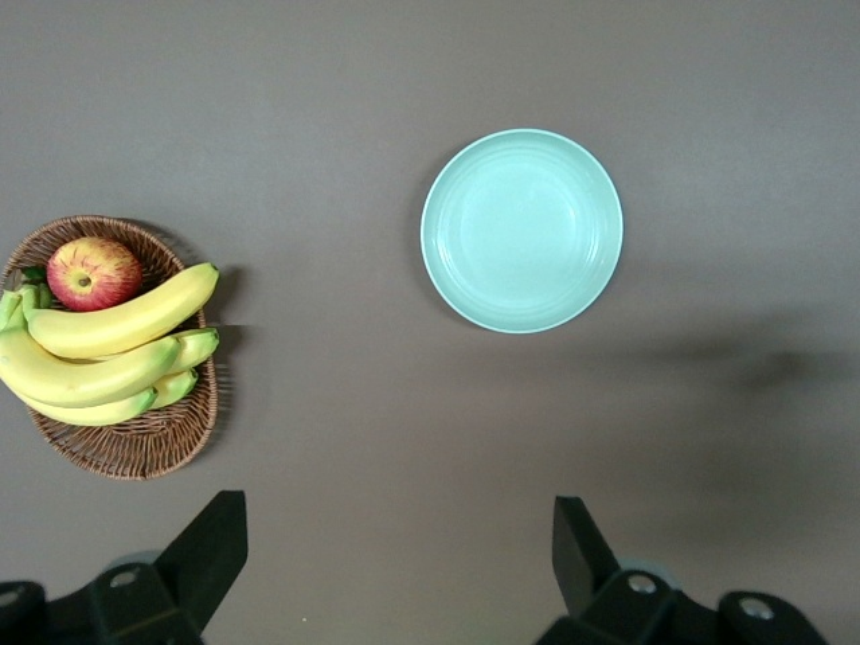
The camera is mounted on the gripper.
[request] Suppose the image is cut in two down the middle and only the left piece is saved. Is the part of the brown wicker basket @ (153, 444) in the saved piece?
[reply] Yes
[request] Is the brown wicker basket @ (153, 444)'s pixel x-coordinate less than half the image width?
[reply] Yes
